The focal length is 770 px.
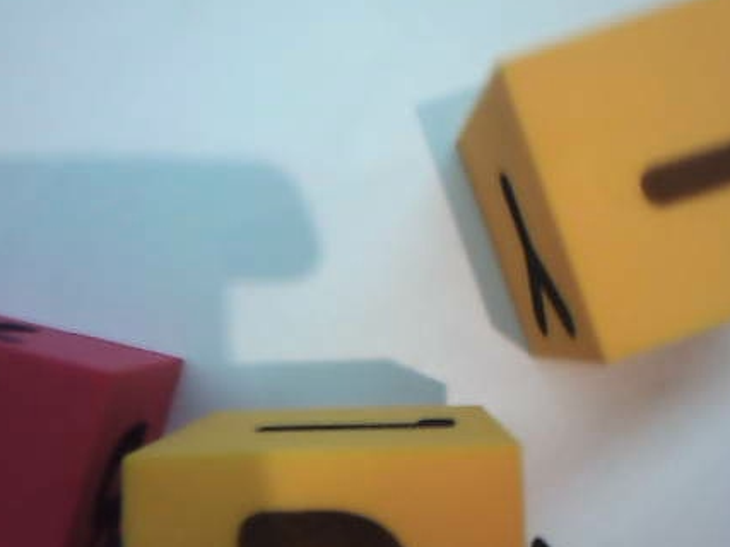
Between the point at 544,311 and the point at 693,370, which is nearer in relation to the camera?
the point at 544,311

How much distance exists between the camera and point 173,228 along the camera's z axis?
0.17 metres

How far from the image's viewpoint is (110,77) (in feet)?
0.55

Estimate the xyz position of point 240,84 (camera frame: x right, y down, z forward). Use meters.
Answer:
(-0.027, -0.041, 0.169)

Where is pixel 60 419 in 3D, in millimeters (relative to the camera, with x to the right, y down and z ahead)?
(-44, 21, 115)

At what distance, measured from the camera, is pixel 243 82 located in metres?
0.17

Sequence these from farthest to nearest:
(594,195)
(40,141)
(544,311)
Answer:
(40,141), (544,311), (594,195)

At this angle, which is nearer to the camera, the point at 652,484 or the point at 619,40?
the point at 619,40

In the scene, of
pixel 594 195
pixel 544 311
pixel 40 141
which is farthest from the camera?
pixel 40 141

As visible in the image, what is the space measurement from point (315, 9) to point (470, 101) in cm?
4.0

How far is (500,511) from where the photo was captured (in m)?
0.10

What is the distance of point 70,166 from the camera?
0.17m

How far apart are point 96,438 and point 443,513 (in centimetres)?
5.3

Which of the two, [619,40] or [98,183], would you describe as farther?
[98,183]

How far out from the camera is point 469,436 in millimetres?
106

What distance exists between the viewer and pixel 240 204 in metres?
0.17

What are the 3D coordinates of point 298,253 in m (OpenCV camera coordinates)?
(-0.014, -0.004, 0.168)

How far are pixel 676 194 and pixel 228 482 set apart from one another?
79mm

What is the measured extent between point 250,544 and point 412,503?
0.02m

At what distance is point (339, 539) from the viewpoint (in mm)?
98

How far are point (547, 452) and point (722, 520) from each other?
42 mm

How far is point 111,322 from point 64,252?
0.70 inches

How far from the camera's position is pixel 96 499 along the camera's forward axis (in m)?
0.12
